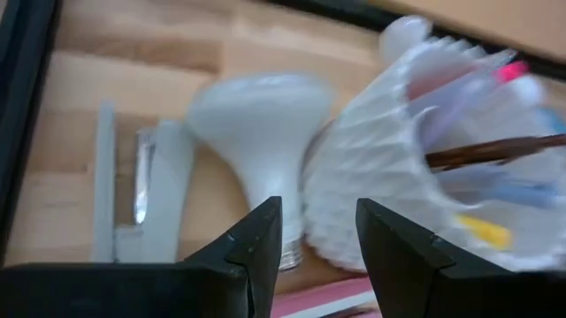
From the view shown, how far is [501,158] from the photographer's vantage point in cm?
15.6

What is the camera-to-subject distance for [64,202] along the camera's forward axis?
0.538 ft

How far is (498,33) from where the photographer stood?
17.29 inches

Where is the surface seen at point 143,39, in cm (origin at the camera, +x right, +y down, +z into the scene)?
(-10.9, -9.4, 21.9)

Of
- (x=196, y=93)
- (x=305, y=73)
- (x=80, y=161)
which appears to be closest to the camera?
(x=80, y=161)

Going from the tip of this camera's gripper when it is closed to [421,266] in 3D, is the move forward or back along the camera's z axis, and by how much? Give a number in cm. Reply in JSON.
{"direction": "back", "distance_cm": 4.7}

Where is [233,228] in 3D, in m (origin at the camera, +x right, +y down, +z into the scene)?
(-0.014, 0.018, 0.079)

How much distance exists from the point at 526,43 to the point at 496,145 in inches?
17.47

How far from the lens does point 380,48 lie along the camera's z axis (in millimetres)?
317

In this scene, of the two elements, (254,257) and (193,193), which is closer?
(254,257)

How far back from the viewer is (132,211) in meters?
0.167

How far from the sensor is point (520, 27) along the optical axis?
47.1 cm

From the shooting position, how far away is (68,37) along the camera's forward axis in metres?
0.198

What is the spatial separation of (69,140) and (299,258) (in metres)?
0.165

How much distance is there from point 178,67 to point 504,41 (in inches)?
18.42

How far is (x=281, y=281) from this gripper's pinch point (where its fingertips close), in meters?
0.102

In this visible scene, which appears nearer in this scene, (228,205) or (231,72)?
(228,205)

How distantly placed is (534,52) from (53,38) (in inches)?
24.28

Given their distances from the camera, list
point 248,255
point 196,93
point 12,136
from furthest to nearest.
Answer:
1. point 196,93
2. point 12,136
3. point 248,255

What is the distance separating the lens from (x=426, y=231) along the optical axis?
0.075 meters

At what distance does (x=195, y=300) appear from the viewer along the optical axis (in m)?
0.035

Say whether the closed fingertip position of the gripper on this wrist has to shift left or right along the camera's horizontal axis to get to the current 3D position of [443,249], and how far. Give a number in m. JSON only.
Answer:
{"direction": "right", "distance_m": 0.026}

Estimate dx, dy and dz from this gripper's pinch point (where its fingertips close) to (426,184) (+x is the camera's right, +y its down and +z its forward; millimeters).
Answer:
(50, -10, 11)

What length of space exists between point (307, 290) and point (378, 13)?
0.310 metres

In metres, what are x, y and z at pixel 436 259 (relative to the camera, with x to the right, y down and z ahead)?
(0.032, 0.021, 0.061)

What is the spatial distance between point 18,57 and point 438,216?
0.790 feet

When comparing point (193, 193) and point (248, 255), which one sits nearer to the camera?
point (248, 255)
